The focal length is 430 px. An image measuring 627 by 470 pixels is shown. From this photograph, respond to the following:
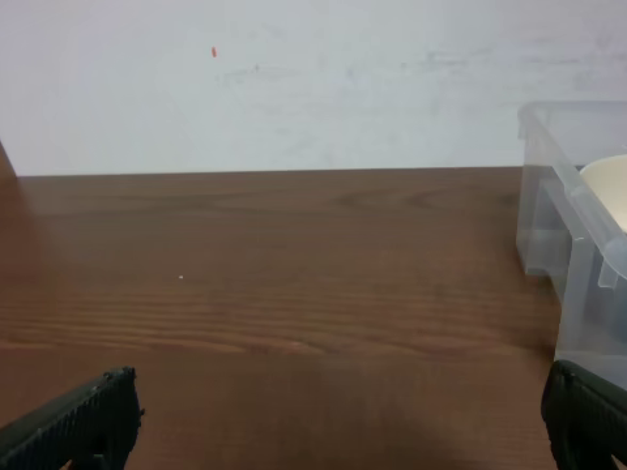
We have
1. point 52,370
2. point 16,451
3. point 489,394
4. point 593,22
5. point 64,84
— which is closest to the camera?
point 16,451

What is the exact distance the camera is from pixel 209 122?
0.60 m

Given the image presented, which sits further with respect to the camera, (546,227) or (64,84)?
(64,84)

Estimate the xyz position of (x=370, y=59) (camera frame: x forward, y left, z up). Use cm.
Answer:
(53.1, -7.2, 22.2)

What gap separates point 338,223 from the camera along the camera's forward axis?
488 mm

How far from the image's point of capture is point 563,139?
380mm

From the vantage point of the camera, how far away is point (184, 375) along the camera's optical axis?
315 millimetres

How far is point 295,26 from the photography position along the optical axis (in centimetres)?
52.1

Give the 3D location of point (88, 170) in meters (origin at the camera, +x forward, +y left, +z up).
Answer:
(0.658, 0.342, 0.098)

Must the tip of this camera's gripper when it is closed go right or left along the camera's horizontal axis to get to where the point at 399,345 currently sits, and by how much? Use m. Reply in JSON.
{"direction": "right", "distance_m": 0.062}

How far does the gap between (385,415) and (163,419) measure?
0.15 metres

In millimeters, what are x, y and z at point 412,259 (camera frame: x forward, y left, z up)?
(417, -98, -24)

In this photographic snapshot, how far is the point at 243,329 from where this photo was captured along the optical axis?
1.154ft

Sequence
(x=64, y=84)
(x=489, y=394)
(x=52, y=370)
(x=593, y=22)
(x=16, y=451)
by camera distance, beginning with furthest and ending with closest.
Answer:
1. (x=64, y=84)
2. (x=593, y=22)
3. (x=52, y=370)
4. (x=489, y=394)
5. (x=16, y=451)

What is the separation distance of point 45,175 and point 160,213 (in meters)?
0.27

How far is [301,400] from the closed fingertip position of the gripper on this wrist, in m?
0.21

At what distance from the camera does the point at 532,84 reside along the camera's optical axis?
0.52 metres

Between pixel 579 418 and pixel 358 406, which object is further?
pixel 358 406

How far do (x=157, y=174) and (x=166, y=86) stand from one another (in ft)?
0.44

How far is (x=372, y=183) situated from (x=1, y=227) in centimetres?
46.8

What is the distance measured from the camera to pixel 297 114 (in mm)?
579

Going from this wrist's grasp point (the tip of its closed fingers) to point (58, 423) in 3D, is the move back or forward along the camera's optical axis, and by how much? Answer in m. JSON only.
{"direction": "back", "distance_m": 0.025}

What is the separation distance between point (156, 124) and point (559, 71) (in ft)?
1.77

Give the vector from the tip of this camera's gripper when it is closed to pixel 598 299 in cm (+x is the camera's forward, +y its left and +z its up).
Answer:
(14.3, -16.3, -0.4)

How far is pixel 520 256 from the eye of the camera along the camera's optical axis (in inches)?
15.99

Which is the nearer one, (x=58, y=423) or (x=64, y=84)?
(x=58, y=423)

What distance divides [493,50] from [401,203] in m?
0.22
